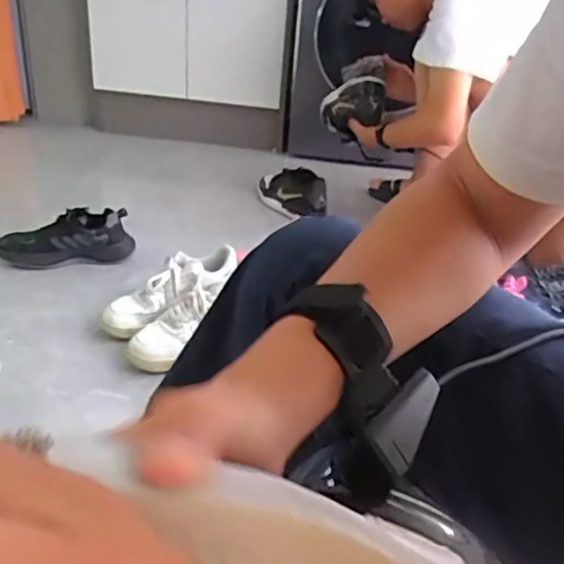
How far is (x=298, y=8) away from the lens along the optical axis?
2.034 m

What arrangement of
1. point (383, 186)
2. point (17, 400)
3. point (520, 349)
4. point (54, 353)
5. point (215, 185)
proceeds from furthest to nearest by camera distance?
point (215, 185), point (383, 186), point (54, 353), point (17, 400), point (520, 349)

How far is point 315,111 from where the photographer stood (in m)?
2.151

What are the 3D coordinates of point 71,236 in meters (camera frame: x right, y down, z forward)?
(-0.485, -0.105, 1.373)

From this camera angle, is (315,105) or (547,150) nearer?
(547,150)

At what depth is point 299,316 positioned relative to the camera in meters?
0.290

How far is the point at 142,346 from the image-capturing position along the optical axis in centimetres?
106.9

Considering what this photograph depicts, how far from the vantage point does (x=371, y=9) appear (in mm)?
1520

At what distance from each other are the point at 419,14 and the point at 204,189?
1021 millimetres

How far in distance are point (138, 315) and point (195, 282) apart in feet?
0.418

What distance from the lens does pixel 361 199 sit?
1.998m

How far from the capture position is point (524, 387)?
37.4 cm

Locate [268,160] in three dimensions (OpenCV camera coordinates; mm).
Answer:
(-50, -460, 2236)

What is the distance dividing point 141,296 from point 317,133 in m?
1.242

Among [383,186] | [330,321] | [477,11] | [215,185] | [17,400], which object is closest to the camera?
[330,321]

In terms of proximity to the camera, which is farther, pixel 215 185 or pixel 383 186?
pixel 215 185

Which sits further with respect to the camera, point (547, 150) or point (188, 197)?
point (188, 197)

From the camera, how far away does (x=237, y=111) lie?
2229 millimetres

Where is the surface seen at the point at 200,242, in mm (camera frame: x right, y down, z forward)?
(-245, -120, 1789)

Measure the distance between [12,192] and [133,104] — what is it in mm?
705

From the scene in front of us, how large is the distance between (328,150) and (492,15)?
890mm

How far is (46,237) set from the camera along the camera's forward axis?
1.383 metres

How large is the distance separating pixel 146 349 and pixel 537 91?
886 mm
